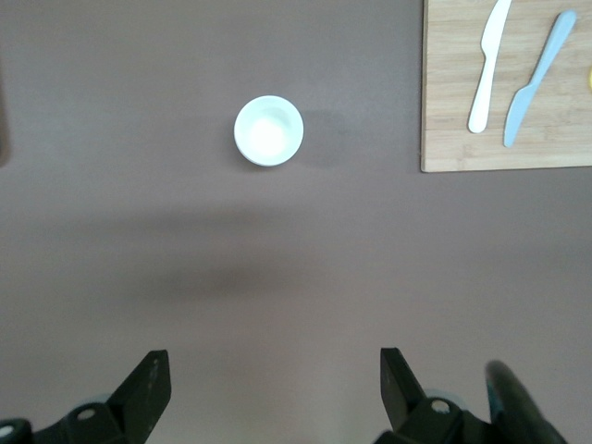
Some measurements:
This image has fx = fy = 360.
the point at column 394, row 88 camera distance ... 47.1 centimeters
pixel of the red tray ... red tray not found
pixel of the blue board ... no blue board visible
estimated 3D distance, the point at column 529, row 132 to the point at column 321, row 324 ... 38.8 centimeters
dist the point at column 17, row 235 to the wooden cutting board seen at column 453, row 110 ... 62.2 centimeters
